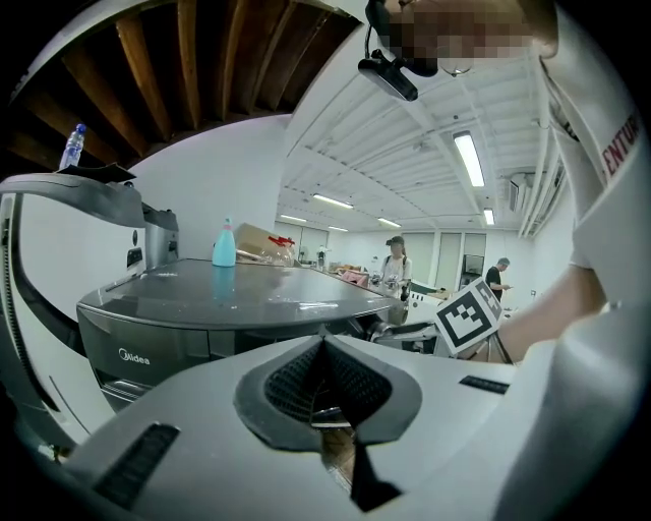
- By how much does the camera's distance to point (x=406, y=163) exceed its distance to point (x=393, y=141)?
a) 25 cm
b) 15 cm
c) 66 cm
d) 40 cm
- d) 40 cm
- By how much does the camera's distance to the washing machine near (x=193, y=306) exceed its distance to point (x=199, y=334)?
a) 2 cm
b) 3 cm
- b) 3 cm
- By how much does the camera's distance to point (x=426, y=278) exceed its distance to point (x=290, y=154)?
a) 220 cm
b) 72 cm
c) 104 cm
d) 151 cm
- a) 220 cm
- By how much does the camera's distance to point (x=201, y=222) exceed its distance to point (x=242, y=329)?
a) 204 cm
b) 54 cm
c) 105 cm
- c) 105 cm
- From point (x=406, y=163), how far is the washing machine near (x=193, y=306)?
a) 588 cm
b) 304 cm
- b) 304 cm
- I'd like to know the distance between point (x=201, y=222) and point (x=290, y=154).
a) 166 cm
b) 445 cm
c) 272 cm
- a) 166 cm
